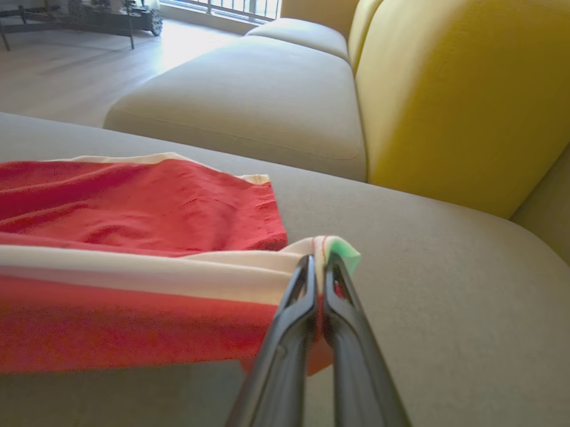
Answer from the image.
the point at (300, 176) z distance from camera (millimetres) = 430
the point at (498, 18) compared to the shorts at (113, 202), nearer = shorts at (113, 202)
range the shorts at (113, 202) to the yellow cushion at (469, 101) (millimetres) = 547
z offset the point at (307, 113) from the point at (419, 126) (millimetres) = 183
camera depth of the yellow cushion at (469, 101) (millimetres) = 484
